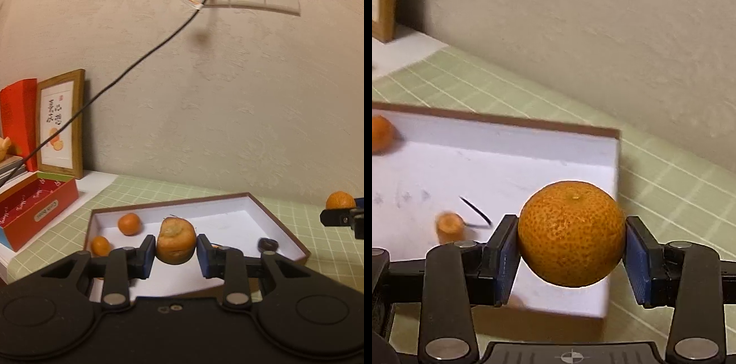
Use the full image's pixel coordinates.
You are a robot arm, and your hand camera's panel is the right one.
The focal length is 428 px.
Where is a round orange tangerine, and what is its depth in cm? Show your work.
Location: (571, 232)
Endpoints: (517, 234), (625, 234)
Apparent size = 625 - 517 = 108 px
Actual size: about 3.2 cm
Distance from the camera = focal length * actual size / apparent size = 428 * 3.2 / 108 = 12.7 cm
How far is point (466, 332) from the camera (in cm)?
6.3
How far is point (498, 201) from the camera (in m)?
0.374
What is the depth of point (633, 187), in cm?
39.9
